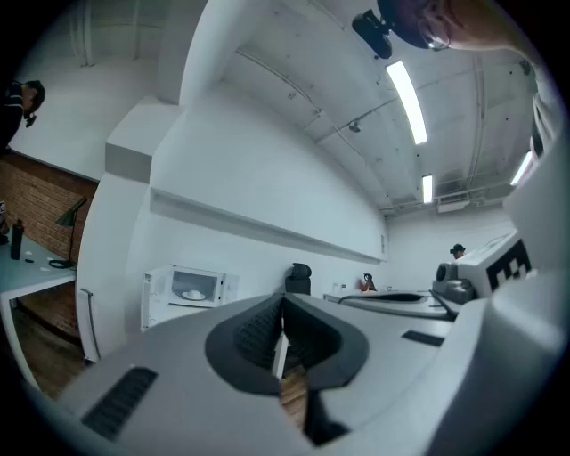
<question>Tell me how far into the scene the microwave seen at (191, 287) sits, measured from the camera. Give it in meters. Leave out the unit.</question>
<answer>0.848</answer>
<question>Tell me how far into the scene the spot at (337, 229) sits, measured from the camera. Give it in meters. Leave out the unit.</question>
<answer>2.032</answer>
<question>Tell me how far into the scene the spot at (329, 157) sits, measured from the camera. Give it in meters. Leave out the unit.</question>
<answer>2.290</answer>
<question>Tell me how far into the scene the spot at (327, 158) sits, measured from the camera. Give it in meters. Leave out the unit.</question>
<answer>2.202</answer>
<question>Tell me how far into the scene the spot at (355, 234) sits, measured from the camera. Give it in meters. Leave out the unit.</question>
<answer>2.441</answer>
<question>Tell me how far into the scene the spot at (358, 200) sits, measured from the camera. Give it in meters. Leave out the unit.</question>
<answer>2.833</answer>
